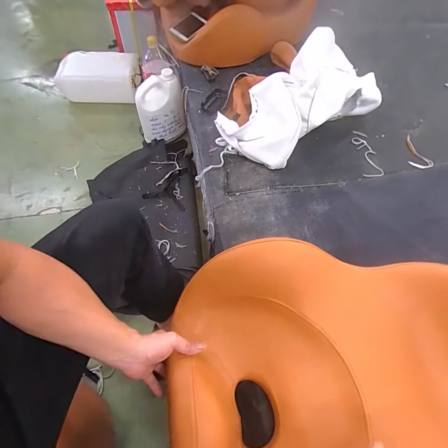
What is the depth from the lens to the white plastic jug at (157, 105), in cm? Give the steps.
Opposite edges: (161, 70), (171, 141)
Actual span across the view ~ 29.3 cm
Span in the image = sqrt((171 - 161)**2 + (141 - 70)**2) = 72 px
Focal length ~ 280 px
Depth = focal length * actual span / span in the image = 280 * 29.3 / 72 = 113.9 cm
